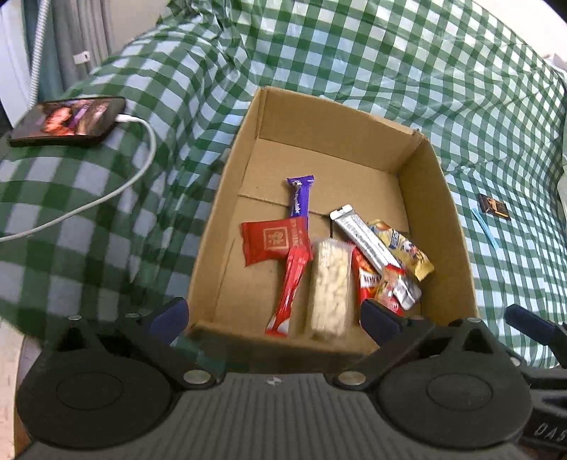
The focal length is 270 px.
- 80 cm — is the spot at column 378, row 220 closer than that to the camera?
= yes
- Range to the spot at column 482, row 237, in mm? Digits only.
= 442
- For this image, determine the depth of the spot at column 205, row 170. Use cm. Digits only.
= 41.1
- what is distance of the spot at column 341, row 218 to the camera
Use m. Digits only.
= 0.346
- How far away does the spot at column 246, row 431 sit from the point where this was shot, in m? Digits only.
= 0.041
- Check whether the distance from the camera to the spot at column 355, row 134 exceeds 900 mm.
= no
